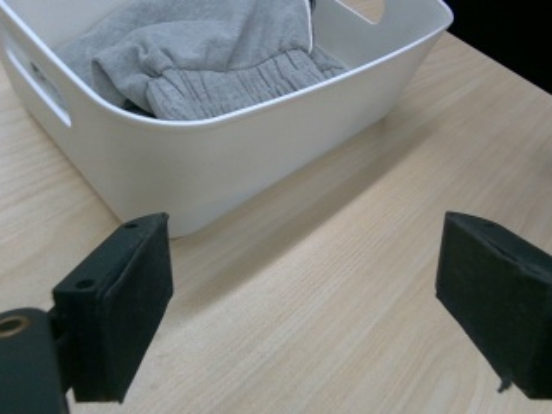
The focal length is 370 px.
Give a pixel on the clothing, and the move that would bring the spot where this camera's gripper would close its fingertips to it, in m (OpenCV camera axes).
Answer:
(204,52), offset (-0.056, -0.105, 0.124)

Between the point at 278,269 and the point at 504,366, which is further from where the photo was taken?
the point at 278,269

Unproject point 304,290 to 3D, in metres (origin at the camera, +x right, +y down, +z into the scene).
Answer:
(0.016, 0.048, 0.215)

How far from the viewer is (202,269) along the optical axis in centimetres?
20.7

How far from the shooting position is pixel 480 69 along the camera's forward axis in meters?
0.454

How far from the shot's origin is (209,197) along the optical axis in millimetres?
195

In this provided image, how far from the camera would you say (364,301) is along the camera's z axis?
0.721 feet

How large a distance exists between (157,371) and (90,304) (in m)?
0.127

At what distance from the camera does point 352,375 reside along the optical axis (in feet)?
0.630

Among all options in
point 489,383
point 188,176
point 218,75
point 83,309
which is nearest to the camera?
point 83,309

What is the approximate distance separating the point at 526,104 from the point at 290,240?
364 millimetres

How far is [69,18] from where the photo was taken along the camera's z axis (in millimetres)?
266

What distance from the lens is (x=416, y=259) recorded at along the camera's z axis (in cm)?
24.9

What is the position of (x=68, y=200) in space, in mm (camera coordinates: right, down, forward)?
(-120, -3, 214)

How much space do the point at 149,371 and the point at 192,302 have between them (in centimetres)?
3.8

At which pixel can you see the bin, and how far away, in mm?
(195, 164), 161 mm

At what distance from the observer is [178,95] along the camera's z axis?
0.213 metres

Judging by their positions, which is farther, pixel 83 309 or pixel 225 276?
pixel 225 276
